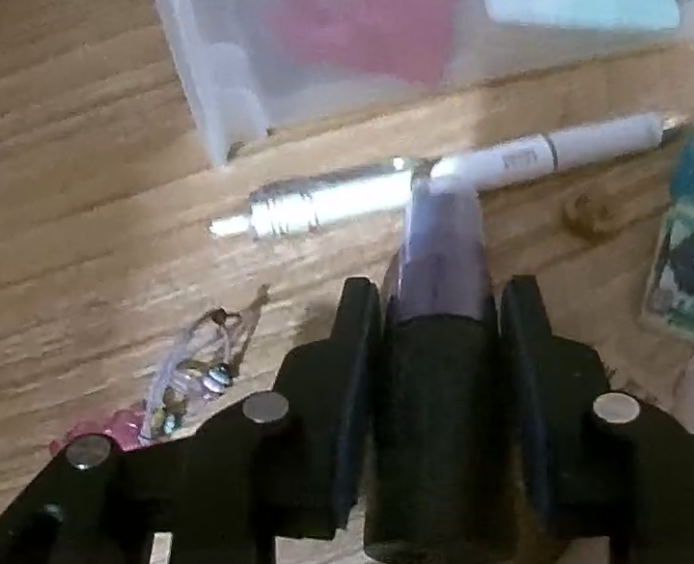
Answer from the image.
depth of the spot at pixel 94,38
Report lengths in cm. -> approx. 19.0 cm
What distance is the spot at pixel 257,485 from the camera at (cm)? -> approx. 7.6 cm
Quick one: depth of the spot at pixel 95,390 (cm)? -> approx. 13.9 cm
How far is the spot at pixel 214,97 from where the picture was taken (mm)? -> approx. 143 mm
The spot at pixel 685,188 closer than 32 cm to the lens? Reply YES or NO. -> YES
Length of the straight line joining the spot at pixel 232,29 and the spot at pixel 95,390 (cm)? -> approx. 9.3 cm
